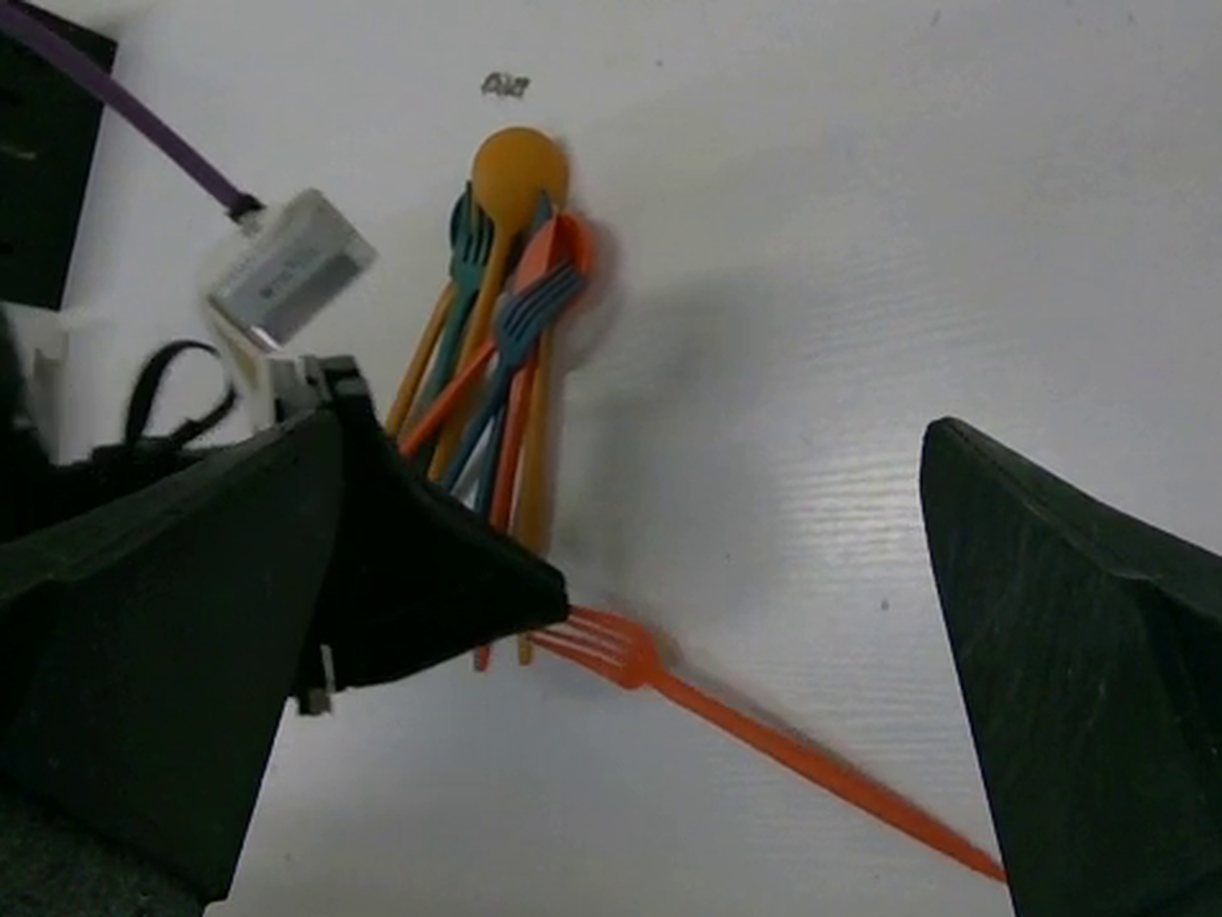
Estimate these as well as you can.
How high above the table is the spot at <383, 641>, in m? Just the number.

0.089

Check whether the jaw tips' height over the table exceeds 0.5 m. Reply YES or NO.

NO

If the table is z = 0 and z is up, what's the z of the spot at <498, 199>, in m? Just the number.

0.026

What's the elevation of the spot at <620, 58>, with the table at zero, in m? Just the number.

0.000

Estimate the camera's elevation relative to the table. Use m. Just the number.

0.337

